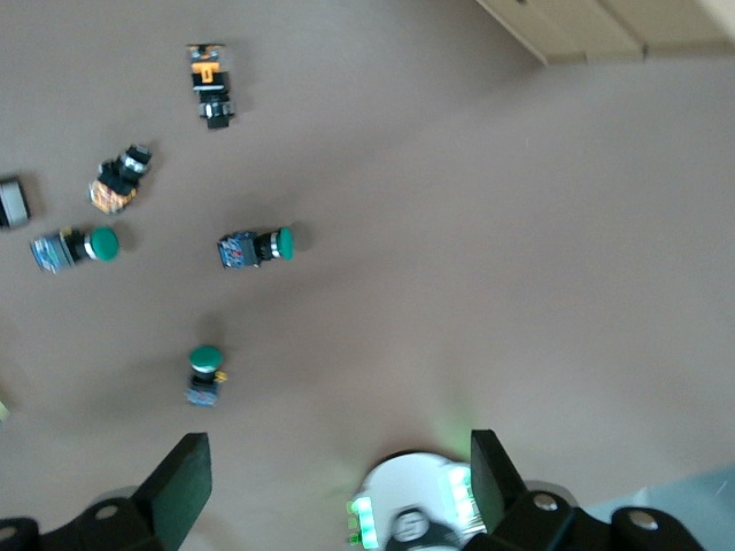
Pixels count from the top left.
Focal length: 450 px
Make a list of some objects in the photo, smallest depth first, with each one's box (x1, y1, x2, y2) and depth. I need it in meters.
beige wooden box: [478, 0, 735, 64], 0.381 m
small toy robot: [187, 44, 235, 129], 0.422 m
small toy robot: [88, 145, 152, 214], 0.460 m
small toy robot: [0, 177, 31, 228], 0.467 m
small toy robot: [30, 227, 119, 273], 0.481 m
small toy robot: [218, 227, 294, 269], 0.500 m
small toy robot: [186, 346, 227, 408], 0.572 m

